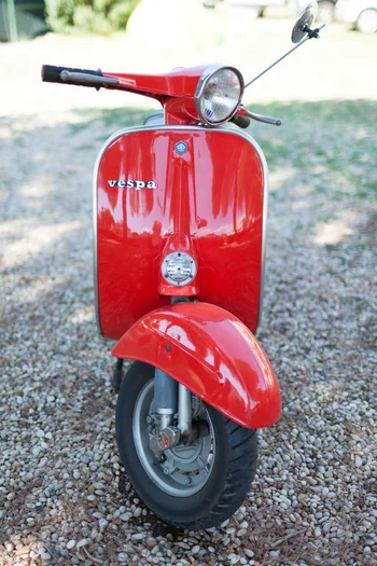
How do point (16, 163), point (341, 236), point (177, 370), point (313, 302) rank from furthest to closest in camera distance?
1. point (16, 163)
2. point (341, 236)
3. point (313, 302)
4. point (177, 370)

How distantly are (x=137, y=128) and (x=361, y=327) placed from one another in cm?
173

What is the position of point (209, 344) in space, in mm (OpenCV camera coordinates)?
(61, 179, 1788)

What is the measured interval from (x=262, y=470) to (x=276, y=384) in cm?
63

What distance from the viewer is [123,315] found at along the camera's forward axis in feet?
7.73

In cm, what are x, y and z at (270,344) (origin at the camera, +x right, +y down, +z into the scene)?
(42, 31, 310)

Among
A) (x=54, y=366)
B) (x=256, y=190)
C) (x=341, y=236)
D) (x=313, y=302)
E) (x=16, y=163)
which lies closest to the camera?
(x=256, y=190)

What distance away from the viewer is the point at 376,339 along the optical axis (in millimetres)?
3137

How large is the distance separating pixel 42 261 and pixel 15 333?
0.91m

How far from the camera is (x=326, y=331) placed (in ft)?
10.6

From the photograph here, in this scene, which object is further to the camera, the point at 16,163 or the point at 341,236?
the point at 16,163

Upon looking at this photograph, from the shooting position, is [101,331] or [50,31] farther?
[50,31]

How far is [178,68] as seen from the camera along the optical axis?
2129mm

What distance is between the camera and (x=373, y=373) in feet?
9.39

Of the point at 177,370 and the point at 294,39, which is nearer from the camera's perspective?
the point at 177,370

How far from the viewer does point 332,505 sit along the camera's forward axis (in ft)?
7.05

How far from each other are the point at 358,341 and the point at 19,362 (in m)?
1.68

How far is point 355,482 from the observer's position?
2.24m

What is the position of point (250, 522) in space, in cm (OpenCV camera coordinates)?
(21, 80, 207)

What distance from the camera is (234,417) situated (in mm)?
1700

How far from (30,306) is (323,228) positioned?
2213 mm

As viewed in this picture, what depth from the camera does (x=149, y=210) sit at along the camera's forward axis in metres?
2.18

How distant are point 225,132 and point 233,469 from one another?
112 cm
